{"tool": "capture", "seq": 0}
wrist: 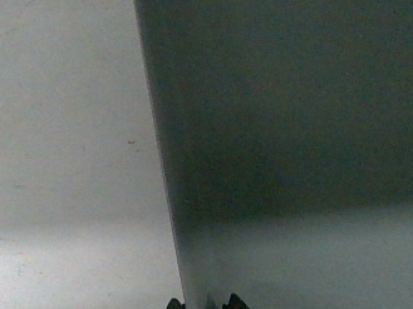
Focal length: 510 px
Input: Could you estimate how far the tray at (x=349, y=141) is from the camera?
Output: Measured from the camera, the tray at (x=349, y=141) is 13.5 centimetres away.
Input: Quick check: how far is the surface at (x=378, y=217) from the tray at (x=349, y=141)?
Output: The distance from the surface at (x=378, y=217) to the tray at (x=349, y=141) is 2.3 centimetres.
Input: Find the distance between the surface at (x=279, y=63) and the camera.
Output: Seen from the camera, the surface at (x=279, y=63) lies at a depth of 15.0 centimetres.
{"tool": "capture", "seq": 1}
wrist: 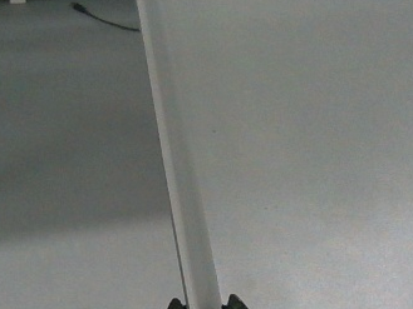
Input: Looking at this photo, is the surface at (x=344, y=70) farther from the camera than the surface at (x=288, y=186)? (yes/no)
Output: Yes.
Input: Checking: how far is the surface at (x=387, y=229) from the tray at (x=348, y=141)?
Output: The tray at (x=348, y=141) lies at a distance from the surface at (x=387, y=229) of about 2.5 centimetres.
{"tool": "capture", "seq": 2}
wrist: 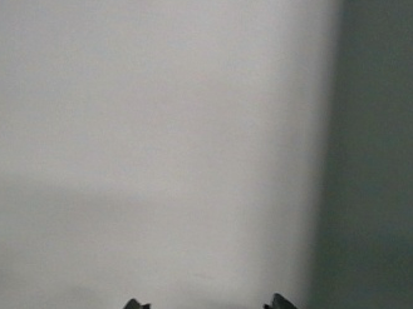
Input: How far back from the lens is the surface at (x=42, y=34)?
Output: The camera sees the surface at (x=42, y=34) at a depth of 16.5 centimetres.
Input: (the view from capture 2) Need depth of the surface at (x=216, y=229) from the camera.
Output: The camera is separated from the surface at (x=216, y=229) by 13.5 centimetres.
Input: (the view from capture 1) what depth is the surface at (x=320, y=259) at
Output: The z-distance from the camera to the surface at (x=320, y=259) is 11.3 centimetres.
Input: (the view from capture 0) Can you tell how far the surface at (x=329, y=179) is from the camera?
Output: The distance from the camera to the surface at (x=329, y=179) is 12.8 centimetres.
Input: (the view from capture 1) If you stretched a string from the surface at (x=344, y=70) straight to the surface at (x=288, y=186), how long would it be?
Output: As the crow flies, the surface at (x=344, y=70) to the surface at (x=288, y=186) is 4.3 centimetres.
